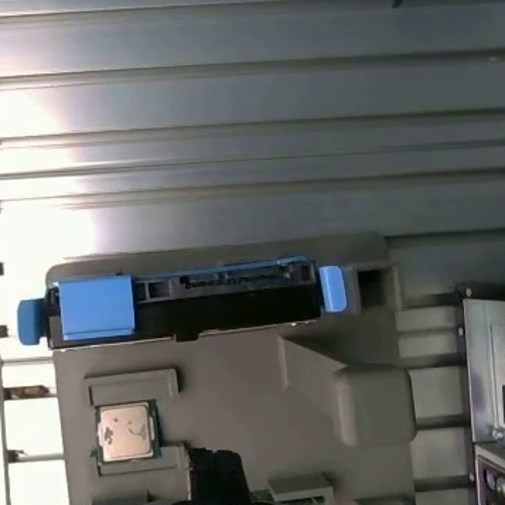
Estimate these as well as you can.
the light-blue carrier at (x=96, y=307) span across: 0.02 m
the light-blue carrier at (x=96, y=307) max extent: 0.11 m
